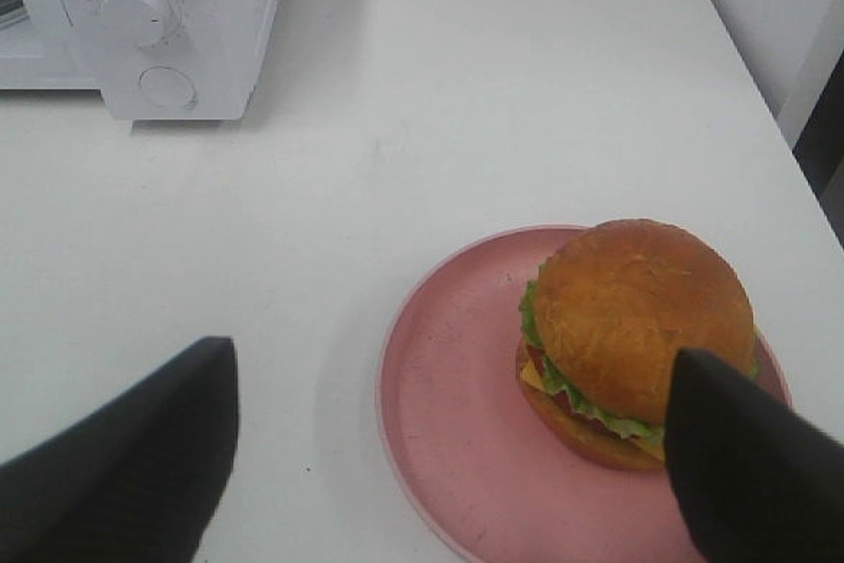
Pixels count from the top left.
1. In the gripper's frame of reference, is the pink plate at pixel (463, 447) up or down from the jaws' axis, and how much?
Nudge it 17.1 cm down.
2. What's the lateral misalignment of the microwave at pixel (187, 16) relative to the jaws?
Probably 16.5 cm to the left.
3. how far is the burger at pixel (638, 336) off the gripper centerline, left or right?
It's 7.9 cm to the right.
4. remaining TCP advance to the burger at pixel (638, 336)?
Close to 16.4 cm.
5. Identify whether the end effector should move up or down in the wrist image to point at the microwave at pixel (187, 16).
The answer is up.
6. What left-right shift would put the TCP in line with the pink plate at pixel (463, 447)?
My estimate is 0.5 cm to the right.
